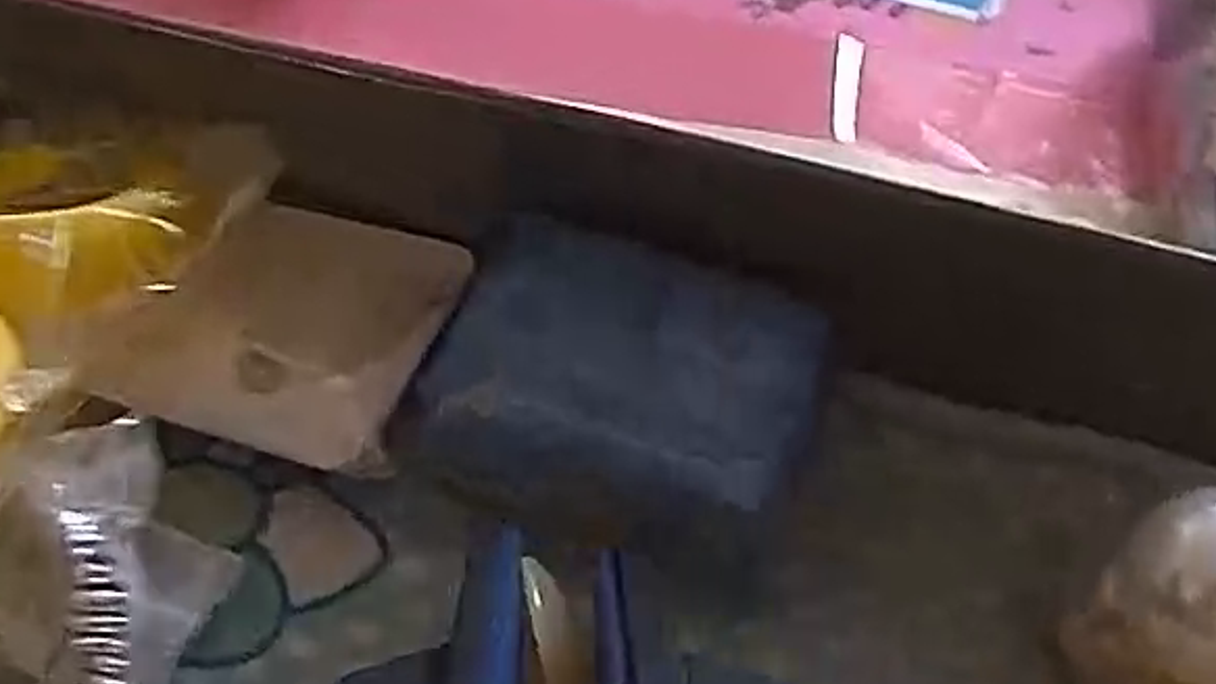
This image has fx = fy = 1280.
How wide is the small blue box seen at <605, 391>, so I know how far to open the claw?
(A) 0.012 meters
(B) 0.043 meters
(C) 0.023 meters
B
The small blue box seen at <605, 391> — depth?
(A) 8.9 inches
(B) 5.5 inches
B
